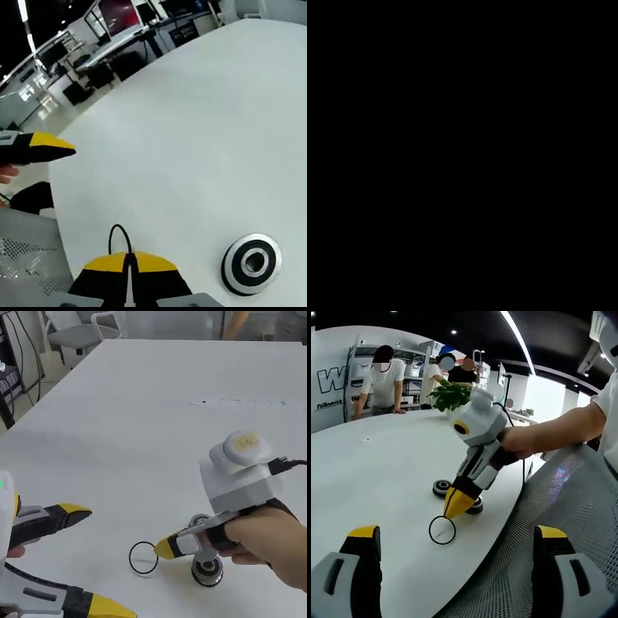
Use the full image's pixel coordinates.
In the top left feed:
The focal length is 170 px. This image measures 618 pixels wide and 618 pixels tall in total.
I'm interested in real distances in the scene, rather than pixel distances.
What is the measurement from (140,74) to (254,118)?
38.2 centimetres

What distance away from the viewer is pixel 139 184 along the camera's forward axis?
7.49 inches

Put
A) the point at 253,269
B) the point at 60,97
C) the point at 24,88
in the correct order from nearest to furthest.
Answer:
the point at 253,269, the point at 60,97, the point at 24,88

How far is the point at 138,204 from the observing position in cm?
17.2

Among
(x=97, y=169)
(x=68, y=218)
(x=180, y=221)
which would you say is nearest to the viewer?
(x=180, y=221)

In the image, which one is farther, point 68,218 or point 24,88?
point 24,88

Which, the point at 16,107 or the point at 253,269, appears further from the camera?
the point at 16,107

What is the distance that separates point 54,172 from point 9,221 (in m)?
0.151

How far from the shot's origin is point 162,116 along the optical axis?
0.865 feet

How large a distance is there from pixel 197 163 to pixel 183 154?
0.90 inches

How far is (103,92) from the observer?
3.011 metres

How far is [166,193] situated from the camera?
0.551ft

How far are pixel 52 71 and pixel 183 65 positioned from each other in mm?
3629

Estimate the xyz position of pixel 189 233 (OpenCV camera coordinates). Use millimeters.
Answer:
(31, 65, 131)

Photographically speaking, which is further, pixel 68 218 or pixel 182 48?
pixel 182 48

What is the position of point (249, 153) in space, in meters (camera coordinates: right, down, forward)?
(0.097, -0.001, 0.157)

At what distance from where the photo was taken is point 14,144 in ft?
0.430

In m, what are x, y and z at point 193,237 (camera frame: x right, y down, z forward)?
(0.034, 0.067, 0.127)

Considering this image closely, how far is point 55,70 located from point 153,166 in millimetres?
3775

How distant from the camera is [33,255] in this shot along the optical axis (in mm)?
150

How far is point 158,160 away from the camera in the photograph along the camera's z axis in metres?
0.204

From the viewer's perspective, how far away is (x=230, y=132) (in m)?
0.187

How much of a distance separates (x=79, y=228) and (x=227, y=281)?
169 millimetres
